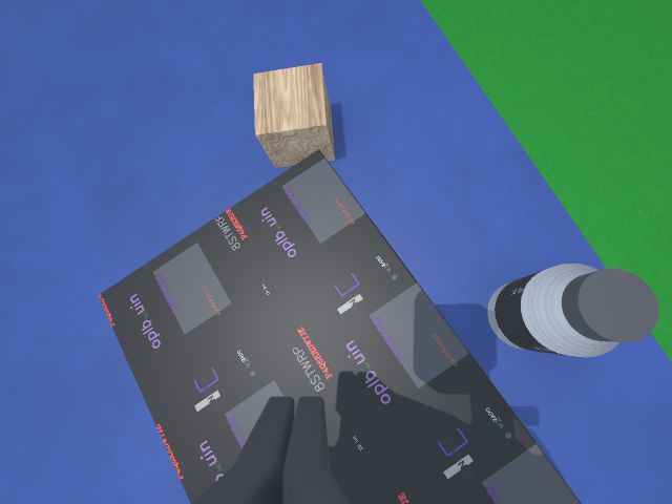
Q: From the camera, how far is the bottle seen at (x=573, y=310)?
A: Roughly 14.4 cm
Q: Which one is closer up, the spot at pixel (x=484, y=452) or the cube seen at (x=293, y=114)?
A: The spot at pixel (x=484, y=452)
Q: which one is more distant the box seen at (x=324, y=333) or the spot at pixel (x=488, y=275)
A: The spot at pixel (x=488, y=275)
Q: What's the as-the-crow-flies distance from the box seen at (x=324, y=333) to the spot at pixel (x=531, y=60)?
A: Roughly 138.6 cm
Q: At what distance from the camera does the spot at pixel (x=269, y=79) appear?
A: Roughly 23.6 cm
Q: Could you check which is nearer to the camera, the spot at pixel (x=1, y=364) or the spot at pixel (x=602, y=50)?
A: The spot at pixel (x=1, y=364)
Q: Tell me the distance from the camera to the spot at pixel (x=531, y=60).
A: Roughly 114.8 cm
